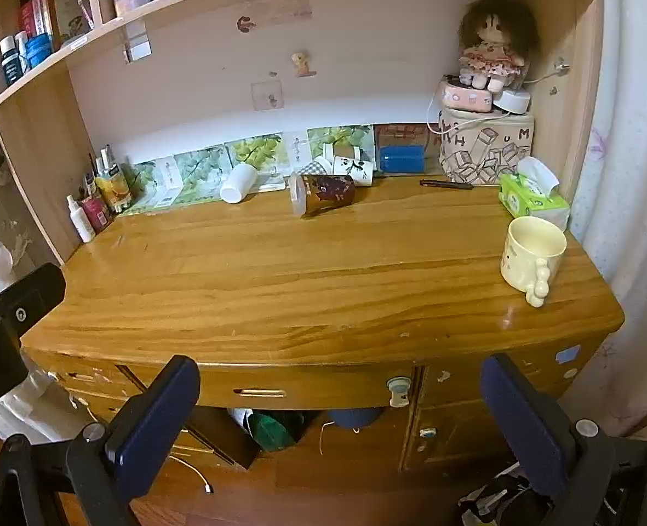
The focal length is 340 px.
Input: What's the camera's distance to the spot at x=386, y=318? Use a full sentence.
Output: In this image, the depth of the spot at x=386, y=318 is roughly 455mm.
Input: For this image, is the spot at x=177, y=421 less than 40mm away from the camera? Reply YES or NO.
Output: NO.
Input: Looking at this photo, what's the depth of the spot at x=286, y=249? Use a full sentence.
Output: Judging by eye, the spot at x=286, y=249 is 598mm from the camera.
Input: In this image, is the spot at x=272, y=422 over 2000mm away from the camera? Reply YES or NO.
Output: NO.
